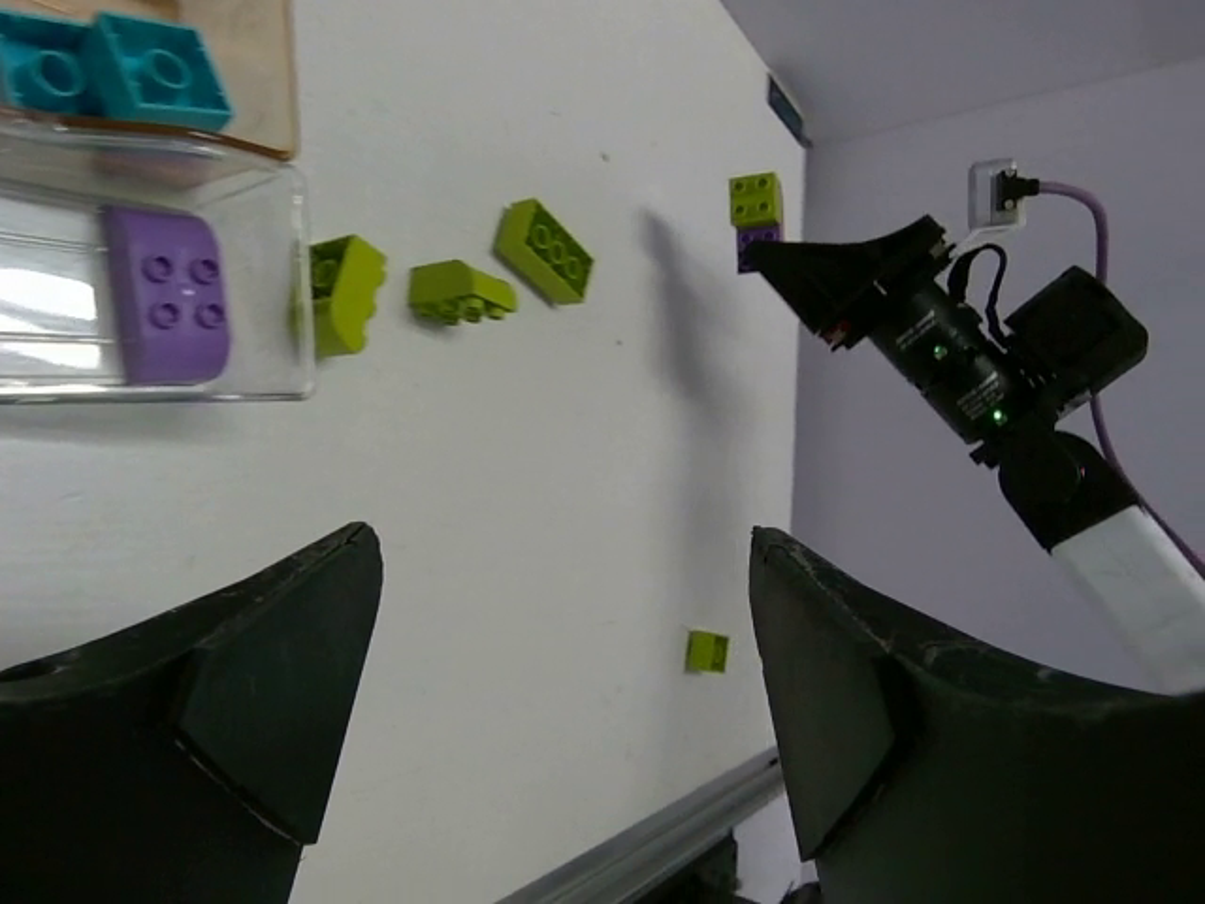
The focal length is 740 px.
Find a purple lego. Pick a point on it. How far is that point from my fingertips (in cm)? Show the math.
Where the fingertips would meet: at (561, 542), depth ≈ 14.9 cm
Purple lego: at (164, 262), depth ≈ 25.8 cm
Forward = object depth - fingertip depth = 25.8 - 14.9 = 10.9 cm
Right of the fingertips ≈ -14.4 cm
Down from the fingertips ≈ -8.6 cm
Total distance = √(forward² + right² + down²) = √(10.9² + (-14.4)² + (-8.6)²) = 20.0 cm
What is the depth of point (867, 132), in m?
0.856
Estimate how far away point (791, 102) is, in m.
0.806
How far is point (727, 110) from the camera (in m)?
0.673
